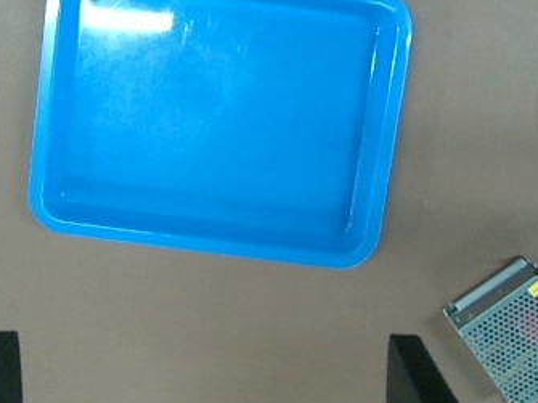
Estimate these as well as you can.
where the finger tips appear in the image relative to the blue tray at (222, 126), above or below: Below.
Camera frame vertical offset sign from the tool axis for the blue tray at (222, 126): Up.
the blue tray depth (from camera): 60.6 cm.
